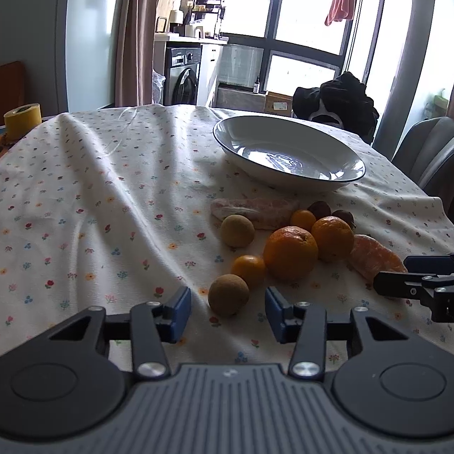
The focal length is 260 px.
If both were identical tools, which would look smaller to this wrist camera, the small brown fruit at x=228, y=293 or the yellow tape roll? the yellow tape roll
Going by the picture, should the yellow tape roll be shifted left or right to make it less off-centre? right
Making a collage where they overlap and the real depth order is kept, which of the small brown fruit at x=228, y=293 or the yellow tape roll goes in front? the small brown fruit
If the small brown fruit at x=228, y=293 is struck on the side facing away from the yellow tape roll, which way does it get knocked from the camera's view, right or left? left
